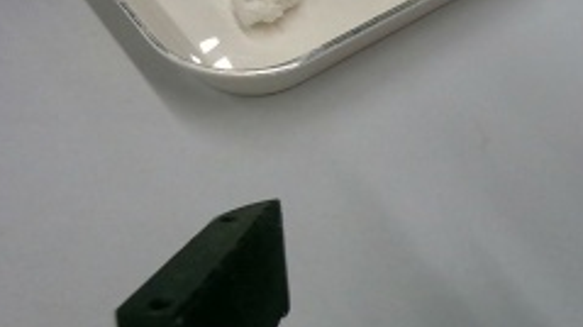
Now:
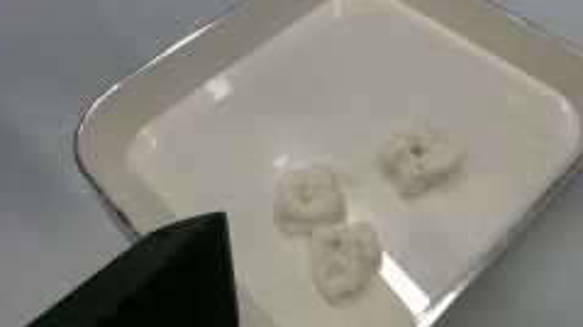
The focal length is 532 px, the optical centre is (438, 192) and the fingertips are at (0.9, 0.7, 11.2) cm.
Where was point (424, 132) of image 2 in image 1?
out of view
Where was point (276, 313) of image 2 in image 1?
[189, 29]
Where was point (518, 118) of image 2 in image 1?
out of view
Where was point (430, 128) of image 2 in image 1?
out of view
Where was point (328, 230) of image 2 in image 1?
out of view
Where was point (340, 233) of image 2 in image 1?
out of view
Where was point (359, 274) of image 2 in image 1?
[277, 6]
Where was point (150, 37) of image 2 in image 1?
out of view
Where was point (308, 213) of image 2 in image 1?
out of view
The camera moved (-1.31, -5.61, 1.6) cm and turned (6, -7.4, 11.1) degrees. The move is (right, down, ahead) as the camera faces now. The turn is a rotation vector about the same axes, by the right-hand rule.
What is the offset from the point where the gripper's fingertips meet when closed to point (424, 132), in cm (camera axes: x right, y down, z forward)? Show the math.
In image 1: out of view, so can't triangulate
Depth by eye ≈ 18.4 cm
Right of the camera = (x − centre x) × depth ÷ focal length = (424 − 438) × 18.4 ÷ 532 = -0.5 cm
Down from the camera = (y − centre y) × depth ÷ focal length = (132 − 192) × 18.4 ÷ 532 = -2.1 cm
Offset = (right, down, depth) − fingertips = (-0.5, -2.1, 18.4) − (0.9, 0.7, 11.2) = (-1.4, -2.8, 7.2) cm
Between the fingers? no
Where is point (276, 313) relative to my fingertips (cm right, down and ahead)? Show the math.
In image 1: (189, 29)
Lens distortion: small
Without the rotation = (189, 29) rotated by (-6, 7.4, -11.1) degrees = (253, 135)
Shift in y = 135 − 313 = -178 px
Pixels from centre = 135 − 192 = -57 px
Depth = (focal length × move down − pixels from centre × move ahead) ÷ shift = (532 × (-5.61) − (-57) × 1.6) ÷ (-178) = (-2984.52 − (-91.2)) ÷ (-178) = -2893.32 ÷ (-178) = 16.3 cm
Right of the camera = (x − centre x) × depth ÷ focal length = (276 − 438) × 16.3 ÷ 532 = -5.0 cm
Down from the camera = (y − centre y) × depth ÷ focal length = (313 − 192) × 16.3 ÷ 532 = 3.7 cm
Offset = (right, down, depth) − fingertips = (-5.0, 3.7, 16.3) − (0.9, 0.7, 11.2) = (-5.9, 3.0, 5.1) cm
Between the fingers? no
